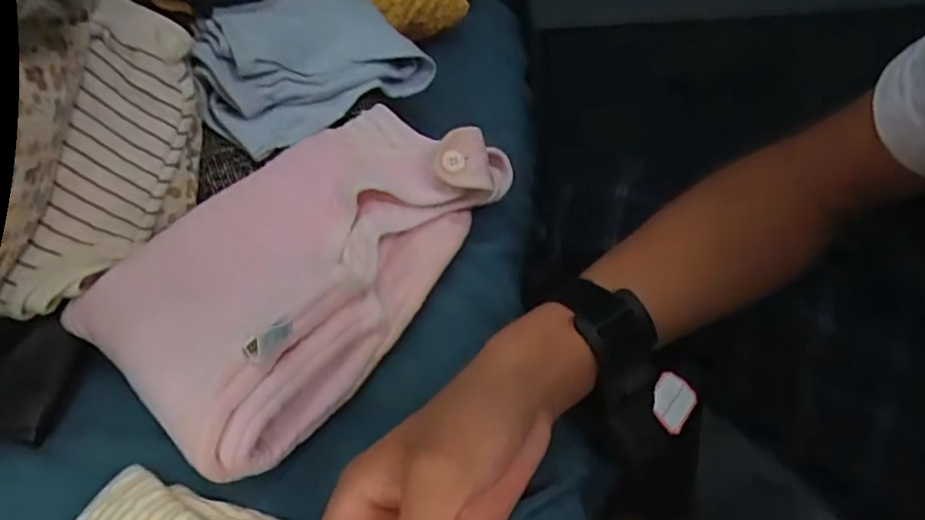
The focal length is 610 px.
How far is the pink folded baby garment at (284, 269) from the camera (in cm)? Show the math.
Edges: (156, 420), (475, 127)
Real size ≈ 26.3 cm
Size in pixels = √((475 − 156)² + (420 − 127)²) = 433 px
Depth = focal length × real size ÷ size in pixels = 610 × 26.3 ÷ 433 = 37.1 cm
